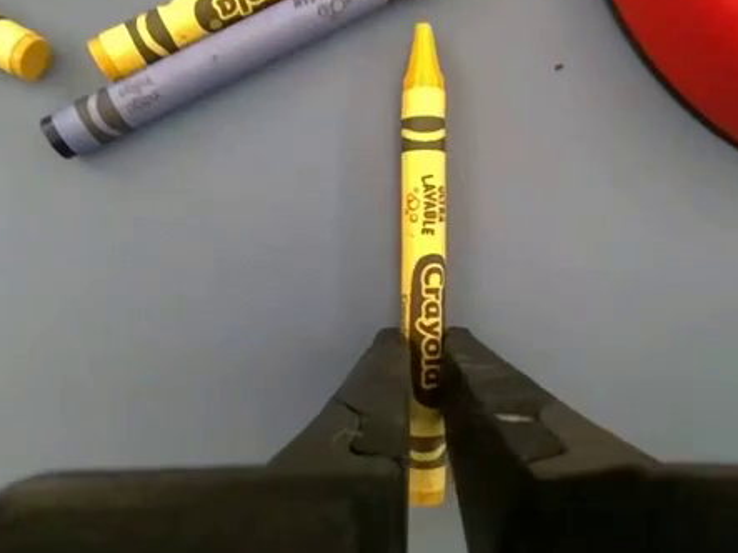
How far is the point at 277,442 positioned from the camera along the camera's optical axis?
3.90 inches

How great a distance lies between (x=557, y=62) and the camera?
3.87 inches

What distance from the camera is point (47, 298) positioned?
0.308ft

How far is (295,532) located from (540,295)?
0.076 metres

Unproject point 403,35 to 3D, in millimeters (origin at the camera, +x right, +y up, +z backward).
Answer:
(6, 43, -96)

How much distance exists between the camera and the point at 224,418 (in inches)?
3.86

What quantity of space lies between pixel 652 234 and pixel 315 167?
0.064 meters

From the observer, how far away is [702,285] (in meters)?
0.104

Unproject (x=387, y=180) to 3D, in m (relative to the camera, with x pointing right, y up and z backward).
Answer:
(0.003, 0.017, -0.097)

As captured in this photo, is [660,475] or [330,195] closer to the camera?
[660,475]

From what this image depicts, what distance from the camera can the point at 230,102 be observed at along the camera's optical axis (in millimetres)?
94

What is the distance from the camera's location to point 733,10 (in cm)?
8.5

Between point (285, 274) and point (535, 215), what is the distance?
47 millimetres

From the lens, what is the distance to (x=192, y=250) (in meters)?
0.095

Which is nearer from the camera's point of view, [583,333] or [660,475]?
[660,475]

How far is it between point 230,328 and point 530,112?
0.067 meters

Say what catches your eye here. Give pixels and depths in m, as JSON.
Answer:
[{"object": "yellow crayon", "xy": [420, 227], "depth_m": 0.094}]
